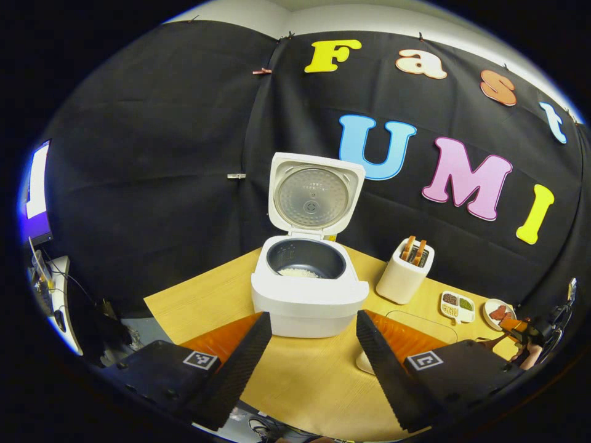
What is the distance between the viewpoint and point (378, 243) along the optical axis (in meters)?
0.796

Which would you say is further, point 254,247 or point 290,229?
point 254,247

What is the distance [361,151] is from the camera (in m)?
0.739

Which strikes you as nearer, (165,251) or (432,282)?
(432,282)

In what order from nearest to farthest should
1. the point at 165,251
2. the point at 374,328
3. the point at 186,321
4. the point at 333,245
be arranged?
the point at 374,328 < the point at 186,321 < the point at 333,245 < the point at 165,251

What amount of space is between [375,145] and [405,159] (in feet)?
0.454

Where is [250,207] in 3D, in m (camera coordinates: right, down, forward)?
(-0.258, -0.093, 1.094)

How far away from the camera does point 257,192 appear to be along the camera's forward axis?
1069mm

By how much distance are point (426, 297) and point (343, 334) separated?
367mm

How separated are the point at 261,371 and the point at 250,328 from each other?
316mm

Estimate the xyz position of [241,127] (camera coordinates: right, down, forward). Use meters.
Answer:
(-0.301, -0.578, 0.926)

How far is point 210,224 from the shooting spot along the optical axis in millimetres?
1007

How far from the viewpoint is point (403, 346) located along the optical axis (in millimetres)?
80

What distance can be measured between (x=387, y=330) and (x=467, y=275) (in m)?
0.836

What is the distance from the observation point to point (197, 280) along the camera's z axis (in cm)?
53.0

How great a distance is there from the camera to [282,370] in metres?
0.295

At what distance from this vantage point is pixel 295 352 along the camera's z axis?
1.142ft

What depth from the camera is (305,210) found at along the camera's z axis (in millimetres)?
542

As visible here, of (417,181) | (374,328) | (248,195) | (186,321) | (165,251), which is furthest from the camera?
(248,195)

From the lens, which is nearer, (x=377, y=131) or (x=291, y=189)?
(x=291, y=189)

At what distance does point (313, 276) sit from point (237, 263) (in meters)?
0.270

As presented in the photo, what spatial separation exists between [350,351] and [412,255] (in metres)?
0.361

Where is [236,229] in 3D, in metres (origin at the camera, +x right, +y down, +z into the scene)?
(-0.350, 0.050, 1.131)
